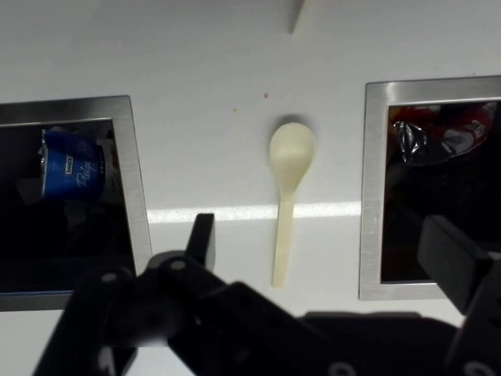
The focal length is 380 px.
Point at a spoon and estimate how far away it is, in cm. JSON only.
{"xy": [294, 140], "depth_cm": 30.2}
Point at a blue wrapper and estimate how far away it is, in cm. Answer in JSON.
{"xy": [73, 155], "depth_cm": 53.4}
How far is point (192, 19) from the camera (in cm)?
28.3
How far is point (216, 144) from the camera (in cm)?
30.7
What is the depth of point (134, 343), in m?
0.11
